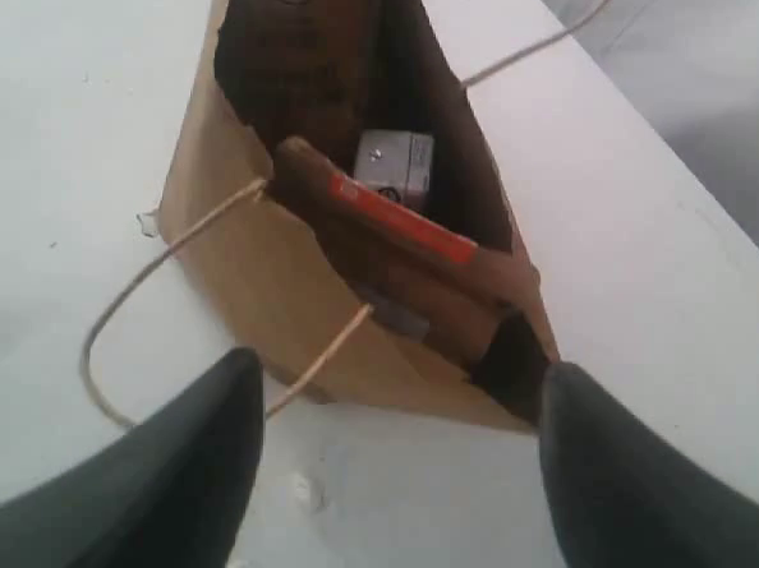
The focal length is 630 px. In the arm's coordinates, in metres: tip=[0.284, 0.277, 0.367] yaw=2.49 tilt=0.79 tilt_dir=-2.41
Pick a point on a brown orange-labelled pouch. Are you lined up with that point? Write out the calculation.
Brown orange-labelled pouch: at (403, 222)
Where the gripper would land if lowered vertically: (297, 483)
Gap right in the image ~ 0.021 m
Gap up in the image ~ 0.089 m
Image right, in the arm's axes = (cos(yaw), sin(yaw)) = (cos(2.49), sin(2.49)) = (-0.795, 0.606)
Image up, in the arm's axes = (-sin(yaw), cos(yaw)) = (-0.606, -0.795)
Move = gap right * image right + gap up * image up = 0.021 * (-0.795, 0.606) + 0.089 * (-0.606, -0.795) = (-0.071, -0.058) m
Target = tip + move = (0.284, 0.277) + (-0.071, -0.058) = (0.213, 0.219) m
Distance to move = sqrt((-0.071)**2 + (-0.058)**2) = 0.092 m
Lined up (within 0.02 m)? 0.092 >= 0.02, so no
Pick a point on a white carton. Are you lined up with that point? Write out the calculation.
White carton: at (395, 166)
Where the gripper would land if lowered vertically: (297, 483)
Gap right in the image ~ 0.030 m
Gap up in the image ~ 0.156 m
Image right, in the arm's axes = (cos(yaw), sin(yaw)) = (cos(2.49), sin(2.49)) = (-0.795, 0.606)
Image up, in the arm's axes = (-sin(yaw), cos(yaw)) = (-0.606, -0.795)
Move = gap right * image right + gap up * image up = 0.030 * (-0.795, 0.606) + 0.156 * (-0.606, -0.795) = (-0.118, -0.106) m
Target = tip + move = (0.284, 0.277) + (-0.118, -0.106) = (0.166, 0.171) m
Distance to move = sqrt((-0.118)**2 + (-0.106)**2) = 0.159 m
Lined up (within 0.02 m)? 0.159 >= 0.02, so no
